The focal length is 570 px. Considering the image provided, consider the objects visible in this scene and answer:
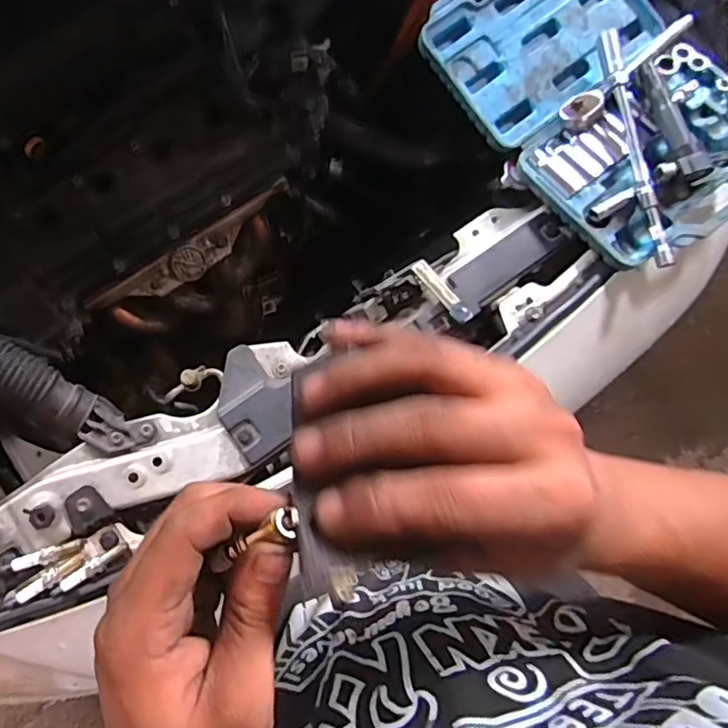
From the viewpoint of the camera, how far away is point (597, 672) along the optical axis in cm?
32.0

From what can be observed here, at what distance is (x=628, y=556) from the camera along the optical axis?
28.6 cm

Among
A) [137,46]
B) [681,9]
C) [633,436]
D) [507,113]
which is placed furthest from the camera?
[633,436]

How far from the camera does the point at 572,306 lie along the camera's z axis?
682 mm

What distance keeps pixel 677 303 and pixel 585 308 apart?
0.187 metres

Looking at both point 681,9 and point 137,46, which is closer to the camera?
point 137,46

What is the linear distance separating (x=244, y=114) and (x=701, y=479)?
22.71 inches

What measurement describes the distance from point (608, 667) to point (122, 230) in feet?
2.045

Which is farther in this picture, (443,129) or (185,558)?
(443,129)

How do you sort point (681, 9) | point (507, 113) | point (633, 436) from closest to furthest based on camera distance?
point (507, 113) → point (681, 9) → point (633, 436)

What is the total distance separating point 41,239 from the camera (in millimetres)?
618

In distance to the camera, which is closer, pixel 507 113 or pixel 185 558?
pixel 185 558

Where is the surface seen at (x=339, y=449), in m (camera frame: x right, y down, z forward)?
(-0.011, 0.029, 0.205)

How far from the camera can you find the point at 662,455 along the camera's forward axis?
1.599 m

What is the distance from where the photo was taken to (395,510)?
0.195 m

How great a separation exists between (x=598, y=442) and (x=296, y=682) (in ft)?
4.284

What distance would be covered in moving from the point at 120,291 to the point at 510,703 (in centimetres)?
61.7

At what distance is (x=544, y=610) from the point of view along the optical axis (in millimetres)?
399

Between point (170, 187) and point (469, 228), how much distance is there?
1.221 ft

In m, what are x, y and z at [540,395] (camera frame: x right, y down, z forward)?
(0.062, 0.011, 0.232)

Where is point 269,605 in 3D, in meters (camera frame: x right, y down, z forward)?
(-0.036, 0.087, 0.210)

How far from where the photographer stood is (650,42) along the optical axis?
71.3 centimetres

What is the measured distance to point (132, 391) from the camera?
2.820 ft
